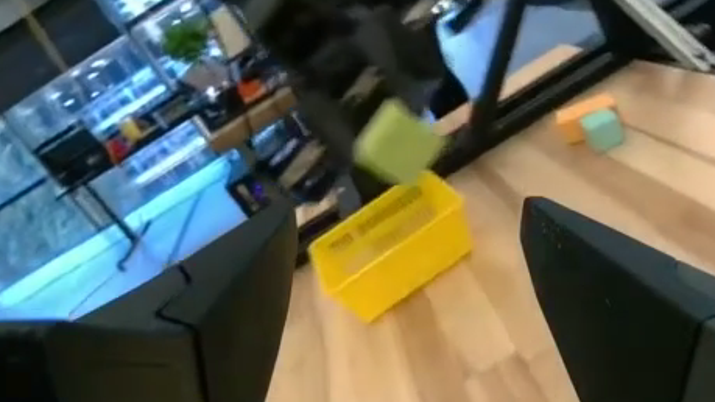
Depth to the matte green cube seen at [398, 144], please. Answer in inches.

around 9.8 in

gripper aperture needed for the matte green cube seen at [398, 144]? Answer in inches.

around 1.4 in

What's the length of the vector from the orange cube seen at [598, 103] to the matte green cube seen at [398, 144]? Answer in inches.

around 14.4 in

Please report the distance between the lens and the orange cube seen at [598, 103]. Answer in inches.

around 20.8 in

